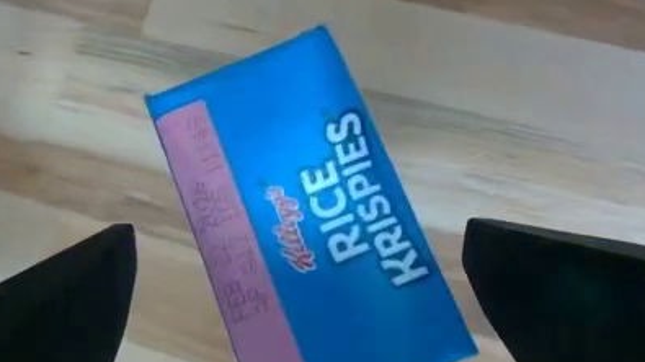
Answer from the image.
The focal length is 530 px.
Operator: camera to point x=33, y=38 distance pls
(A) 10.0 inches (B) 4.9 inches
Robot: A
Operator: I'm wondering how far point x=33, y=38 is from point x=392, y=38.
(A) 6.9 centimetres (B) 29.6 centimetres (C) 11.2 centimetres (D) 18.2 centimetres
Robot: D
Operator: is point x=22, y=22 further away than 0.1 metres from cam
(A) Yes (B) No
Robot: A
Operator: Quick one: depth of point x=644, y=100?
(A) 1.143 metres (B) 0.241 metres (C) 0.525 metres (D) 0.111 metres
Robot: B
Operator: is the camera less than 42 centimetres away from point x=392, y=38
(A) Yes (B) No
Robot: A
